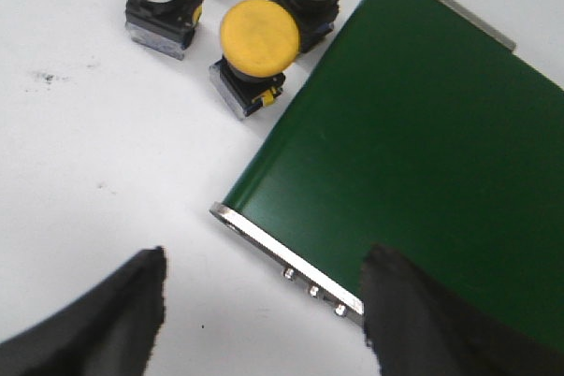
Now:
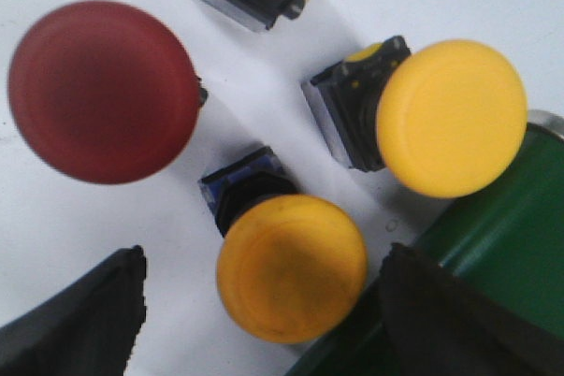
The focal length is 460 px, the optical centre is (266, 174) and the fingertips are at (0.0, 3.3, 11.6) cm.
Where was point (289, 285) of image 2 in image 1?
[257, 36]
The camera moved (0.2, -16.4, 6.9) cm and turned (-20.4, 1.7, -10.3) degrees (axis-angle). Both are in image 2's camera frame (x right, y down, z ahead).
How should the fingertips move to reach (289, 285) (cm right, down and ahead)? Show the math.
Same point in image 1: (257, 36)
Lens distortion: small
With the camera's turn undone = (257, 36) rotated by (20.4, -1.7, 10.3) degrees = (287, -174)
Parallax in y = -174 - 285 = -459 px
Pixels from centre = -174 - 174 = -348 px
Depth = (focal length * move down - pixels from centre * move ahead) / parallax = (460 * (-16.4) - (-348) * 6.9) / (-459) = (-7544 - (-2401.2)) / (-459) = -5142.8 / (-459) = 11.2 cm
Right of the camera = (x - centre x) * depth / focal length = (289 - 266) * 11.2 / 460 = 0.6 cm
Down from the camera = (y - centre y) * depth / focal length = (285 - 174) * 11.2 / 460 = 2.7 cm
From the fingertips = (right, down, depth) - fingertips = (0.6, 2.7, 11.2) - (0.0, 3.3, 11.6) = (0.6, -0.6, -0.4) cm
Between the fingers? yes
